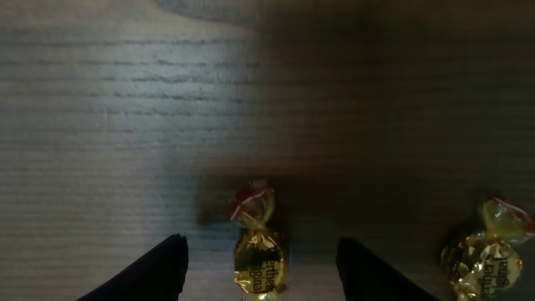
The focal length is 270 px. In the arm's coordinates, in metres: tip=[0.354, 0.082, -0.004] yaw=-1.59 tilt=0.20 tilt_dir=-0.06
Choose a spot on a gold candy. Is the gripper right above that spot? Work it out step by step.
Gold candy: pixel (254, 250)
Spot straight below the gripper: (266, 237)
Gap right in the image ≈ -0.005 m
Gap up in the image ≈ -0.005 m
Image right, in the arm's axes = (cos(yaw), sin(yaw)) = (cos(-1.59), sin(-1.59)) = (-0.019, -1.000)
Image up, in the arm's axes = (-sin(yaw), cos(yaw)) = (1.000, -0.019)
Move = gap right · image right + gap up · image up = -0.005 · (-0.019, -1.000) + (-0.005) · (1.000, -0.019) = (-0.005, 0.005) m
New position = tip + move = (0.354, 0.082) + (-0.005, 0.005) = (0.349, 0.087) m
Distance to move = √((-0.005)² + 0.005²) = 0.007 m
Lined up (within 0.02 m)? 0.007 < 0.02, so yes
